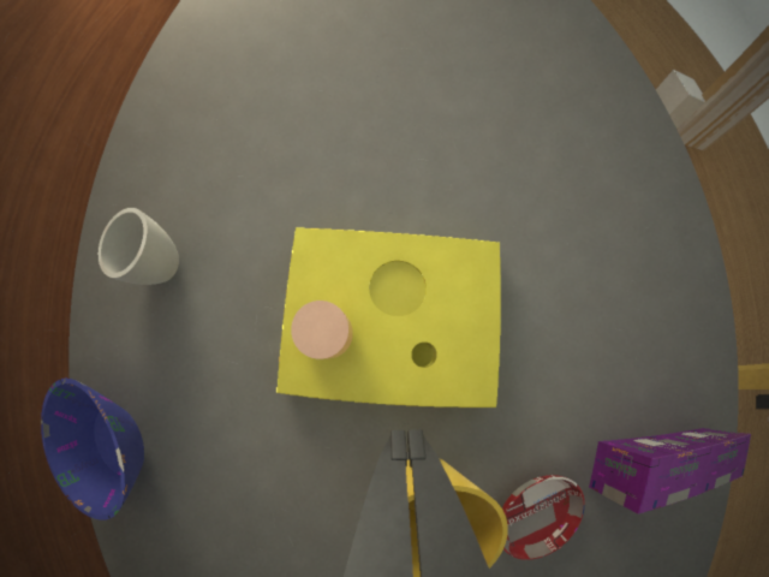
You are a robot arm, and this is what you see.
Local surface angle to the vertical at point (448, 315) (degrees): 90 deg
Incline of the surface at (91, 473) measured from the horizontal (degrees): 64 deg
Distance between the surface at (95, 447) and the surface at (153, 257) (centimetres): 22.6 centimeters
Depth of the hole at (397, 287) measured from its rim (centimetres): 0.3 centimeters
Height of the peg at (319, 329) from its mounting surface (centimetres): 3.1 centimeters
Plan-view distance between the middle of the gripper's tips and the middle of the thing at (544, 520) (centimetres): 16.6 centimeters
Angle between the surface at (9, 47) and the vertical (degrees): 0 deg
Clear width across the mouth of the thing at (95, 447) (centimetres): 12.2 centimeters
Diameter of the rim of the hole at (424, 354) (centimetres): 1.9 centimeters
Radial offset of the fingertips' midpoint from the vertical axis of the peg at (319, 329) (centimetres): 7.4 centimeters
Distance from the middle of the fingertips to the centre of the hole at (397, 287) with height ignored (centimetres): 8.8 centimeters
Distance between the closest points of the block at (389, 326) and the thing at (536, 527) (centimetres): 7.8 centimeters
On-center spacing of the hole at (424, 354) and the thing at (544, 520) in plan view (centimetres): 18.3 centimeters
